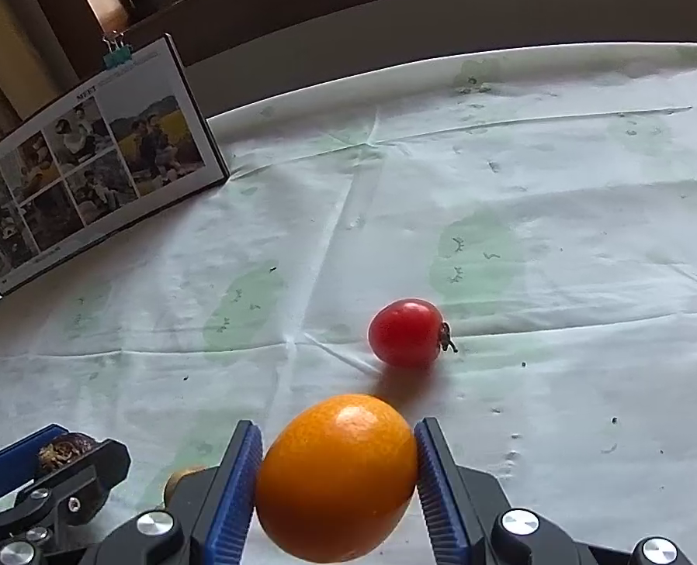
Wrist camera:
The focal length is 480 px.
the point at (x=9, y=408) distance from viewpoint = 263 millimetres
depth of the photo board = 383 millimetres
orange visible = yes
the point at (x=154, y=318) depth = 277 millimetres
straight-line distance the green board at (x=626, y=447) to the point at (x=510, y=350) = green board not visible
red cherry tomato in frame = yes
